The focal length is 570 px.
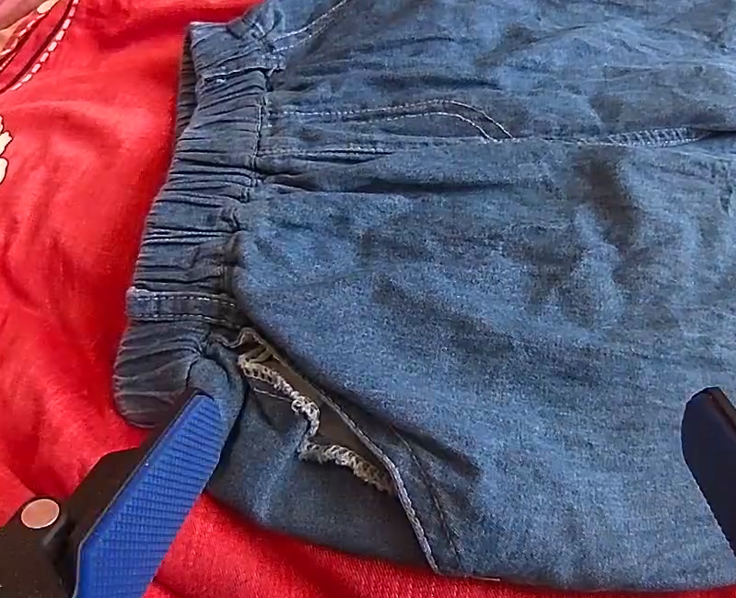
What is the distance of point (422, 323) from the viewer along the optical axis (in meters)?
0.166

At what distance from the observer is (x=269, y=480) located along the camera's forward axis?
0.480 feet

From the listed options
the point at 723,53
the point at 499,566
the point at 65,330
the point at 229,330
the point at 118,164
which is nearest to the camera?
the point at 499,566

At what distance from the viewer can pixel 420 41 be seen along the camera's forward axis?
0.800 feet

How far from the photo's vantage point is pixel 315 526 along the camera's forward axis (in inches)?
5.57

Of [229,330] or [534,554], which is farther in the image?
[229,330]

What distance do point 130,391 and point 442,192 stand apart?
0.128 meters

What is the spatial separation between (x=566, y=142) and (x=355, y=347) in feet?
0.409

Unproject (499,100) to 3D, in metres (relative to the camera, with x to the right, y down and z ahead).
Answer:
(0.055, -0.084, 0.226)

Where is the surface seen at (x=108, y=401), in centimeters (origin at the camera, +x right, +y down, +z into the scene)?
(-8.7, 3.5, 17.3)

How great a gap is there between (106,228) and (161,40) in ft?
0.542

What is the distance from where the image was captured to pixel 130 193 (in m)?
0.221

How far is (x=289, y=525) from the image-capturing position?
14.2cm

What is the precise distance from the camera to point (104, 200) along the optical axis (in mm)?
220

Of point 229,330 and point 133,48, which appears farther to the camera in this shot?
point 133,48

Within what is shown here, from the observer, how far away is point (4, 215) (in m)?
0.224

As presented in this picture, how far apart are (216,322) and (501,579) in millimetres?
109

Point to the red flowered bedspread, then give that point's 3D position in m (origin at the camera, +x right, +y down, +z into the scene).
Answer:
(17, 373), at (-0.130, 0.030, 0.179)
